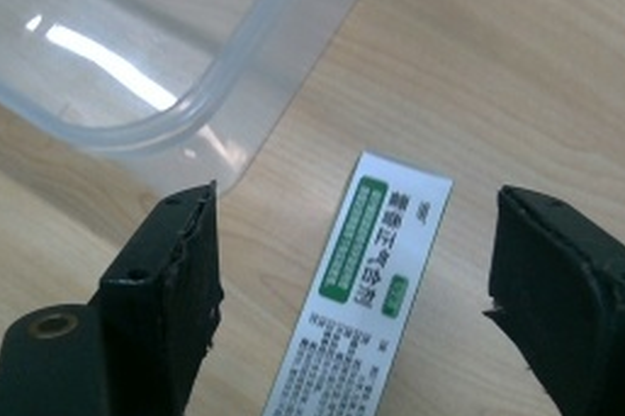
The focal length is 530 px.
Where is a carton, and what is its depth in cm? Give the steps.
Position in the image: (348, 324)
Edge pixels: (301, 313), (397, 350)
Size in pixels = sqrt((397 - 301)^2 + (350 - 313)^2) = 103 px
Real size ≈ 2.7 cm
Depth = focal length * real size / size in pixels = 530 * 2.7 / 103 = 13.9 cm
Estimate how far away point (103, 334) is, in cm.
6.7
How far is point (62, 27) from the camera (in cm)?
27.3
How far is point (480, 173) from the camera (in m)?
0.250
